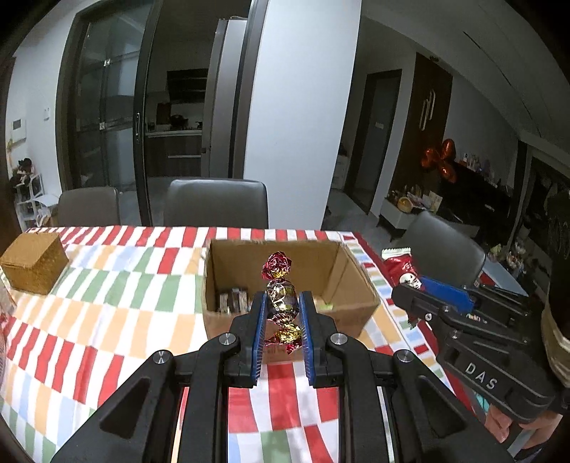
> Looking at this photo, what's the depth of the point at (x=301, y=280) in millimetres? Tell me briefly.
422 mm from the camera.
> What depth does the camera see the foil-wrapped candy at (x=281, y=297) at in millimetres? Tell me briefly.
Around 117 mm.
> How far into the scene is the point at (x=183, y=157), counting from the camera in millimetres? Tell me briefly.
2961 mm from the camera.
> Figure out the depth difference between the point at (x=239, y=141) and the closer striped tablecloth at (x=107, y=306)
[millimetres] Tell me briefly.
About 882 mm.
